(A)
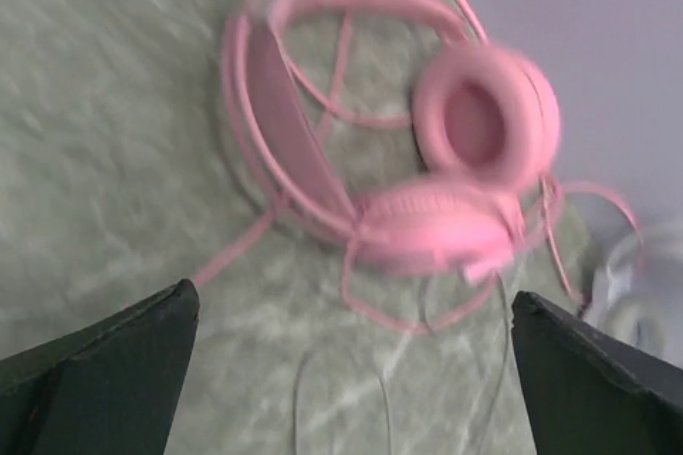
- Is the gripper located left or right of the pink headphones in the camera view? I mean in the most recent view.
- Left.
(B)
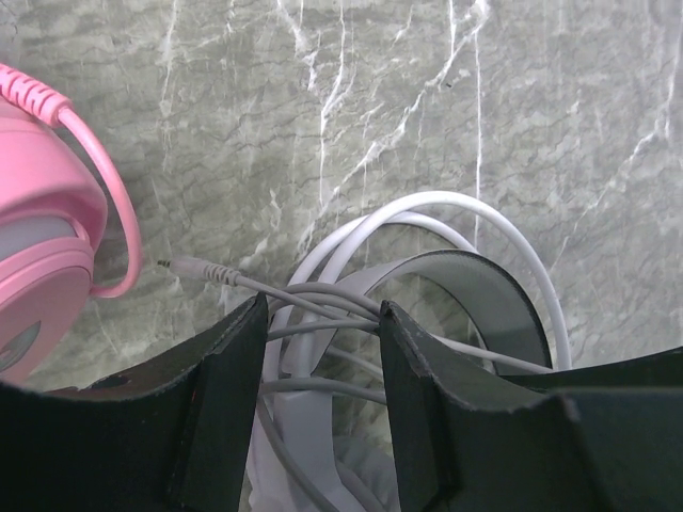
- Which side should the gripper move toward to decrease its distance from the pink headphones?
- Left.
